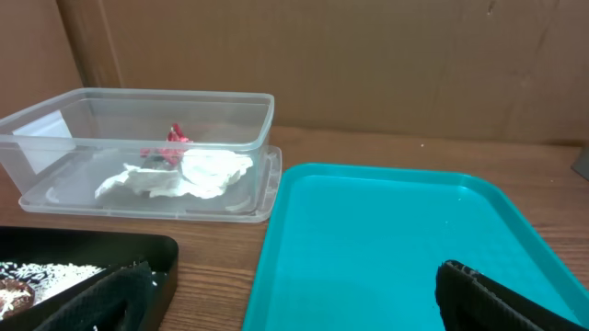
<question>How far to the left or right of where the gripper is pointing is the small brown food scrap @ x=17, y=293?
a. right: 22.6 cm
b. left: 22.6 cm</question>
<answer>b</answer>
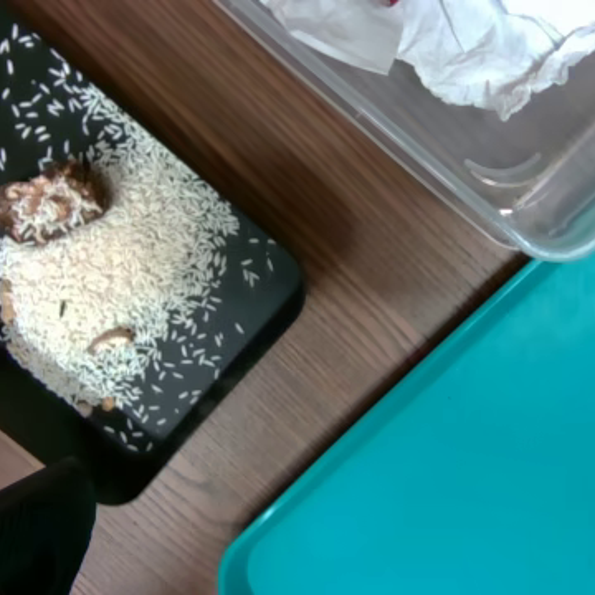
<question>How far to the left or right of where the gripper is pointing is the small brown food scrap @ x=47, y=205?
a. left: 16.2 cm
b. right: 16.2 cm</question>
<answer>a</answer>
